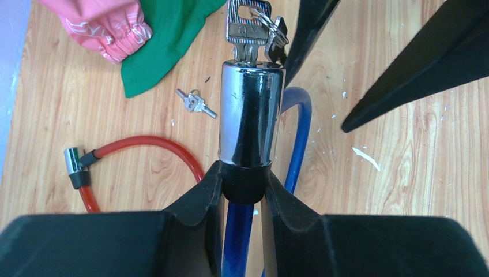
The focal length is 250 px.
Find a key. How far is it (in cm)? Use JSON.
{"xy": [247, 32], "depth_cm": 9.2}
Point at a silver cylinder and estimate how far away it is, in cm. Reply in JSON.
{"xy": [252, 83], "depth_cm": 8.7}
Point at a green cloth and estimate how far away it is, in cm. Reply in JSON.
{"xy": [173, 17], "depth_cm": 33.7}
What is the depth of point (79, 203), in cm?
37.8
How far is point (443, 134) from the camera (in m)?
0.236
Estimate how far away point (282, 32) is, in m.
0.098
